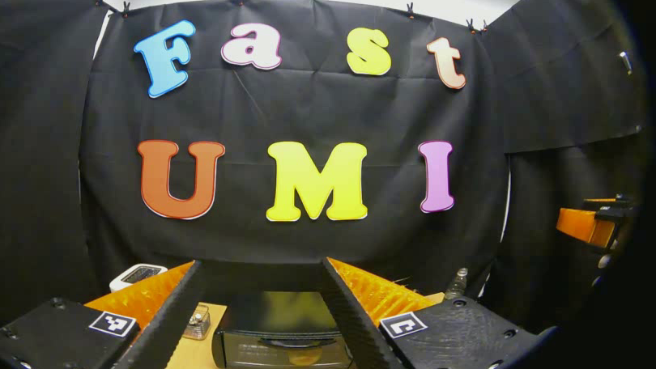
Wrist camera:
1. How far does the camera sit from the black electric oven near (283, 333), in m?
0.390 m
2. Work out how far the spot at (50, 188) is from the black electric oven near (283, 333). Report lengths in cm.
81.3 cm
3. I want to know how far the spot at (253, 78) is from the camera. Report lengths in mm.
743 mm
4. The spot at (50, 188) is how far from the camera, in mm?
448 mm
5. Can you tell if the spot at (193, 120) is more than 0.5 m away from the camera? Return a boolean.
True
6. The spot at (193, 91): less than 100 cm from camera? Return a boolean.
True
